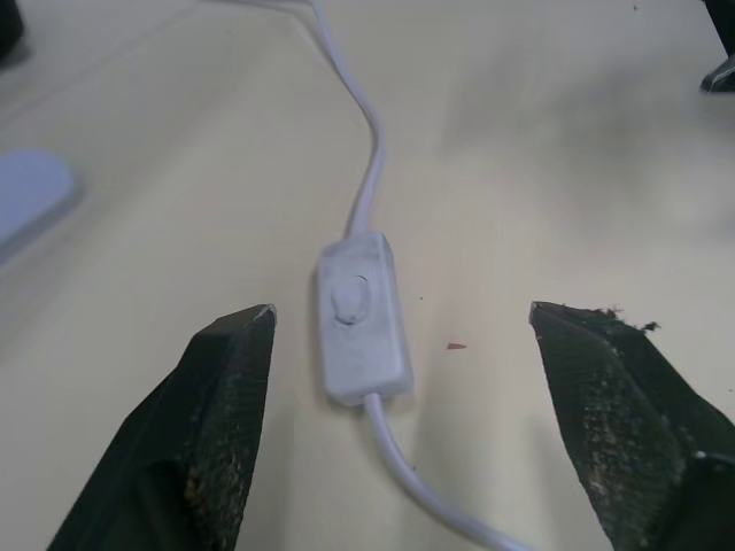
Question: Work out how far the switch is from the camera's viewpoint. In inches, please. Leave out the unit.
Answer: 6.1

